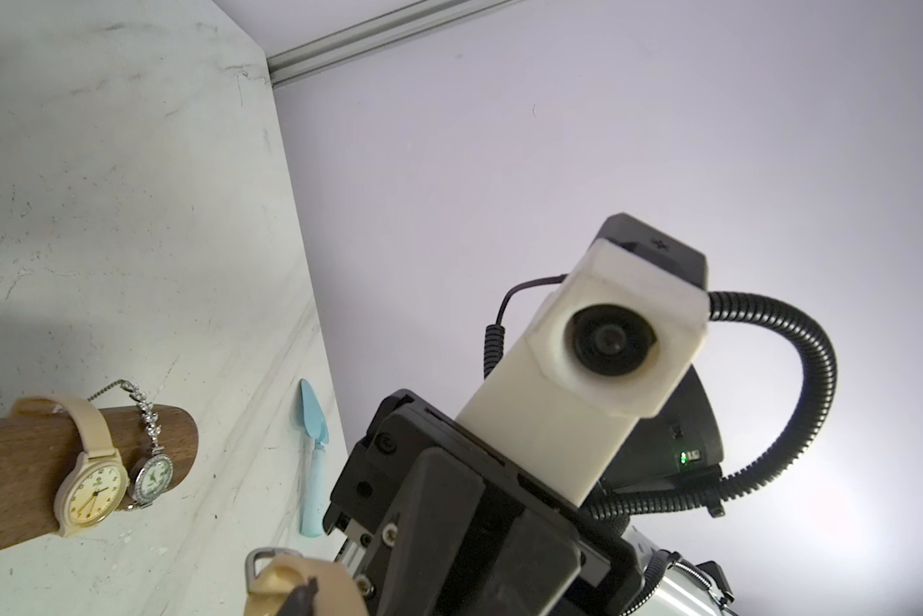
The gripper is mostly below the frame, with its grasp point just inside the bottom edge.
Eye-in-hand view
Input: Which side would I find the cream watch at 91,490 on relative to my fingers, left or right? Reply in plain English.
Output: Measured against the claw, the cream watch at 91,490 lies left.
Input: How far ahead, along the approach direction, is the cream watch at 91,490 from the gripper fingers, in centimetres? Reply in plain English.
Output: Moving straight along its axis, the tool tip reaches the level of the cream watch at 91,490 after 10 centimetres.
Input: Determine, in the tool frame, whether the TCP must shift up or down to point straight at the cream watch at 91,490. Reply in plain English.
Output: For pointing at the cream watch at 91,490, the required vertical shift in the gripper's own frame is down.
